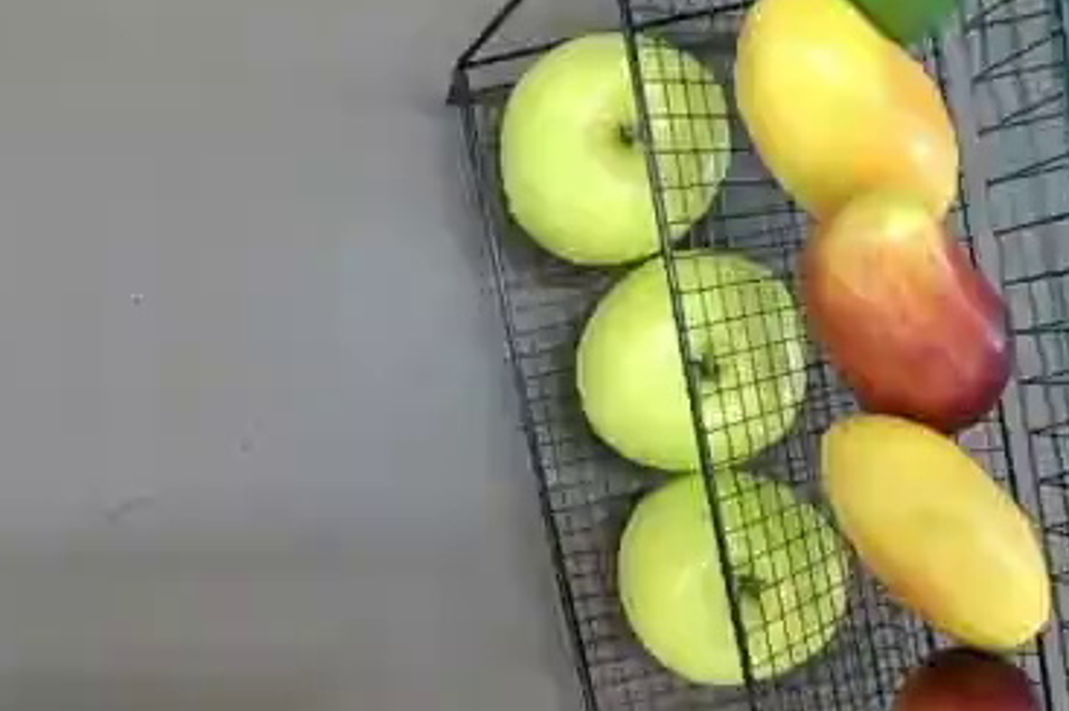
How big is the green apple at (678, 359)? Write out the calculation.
Actual size ≈ 10.8 cm
Opposite edges: (578, 359), (805, 359)
Size in the image = 805 - 578 = 227 px
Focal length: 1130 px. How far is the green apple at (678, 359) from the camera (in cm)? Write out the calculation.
Depth = focal length · actual size / size in the image = 1130 · 10.8 / 227 = 53.8 cm
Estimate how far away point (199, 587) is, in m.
0.636
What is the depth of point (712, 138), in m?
0.527
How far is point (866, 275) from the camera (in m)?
0.413
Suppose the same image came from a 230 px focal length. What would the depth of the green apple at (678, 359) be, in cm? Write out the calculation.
Depth = focal length · actual size / size in the image = 230 · 10.8 / 227 = 10.9 cm
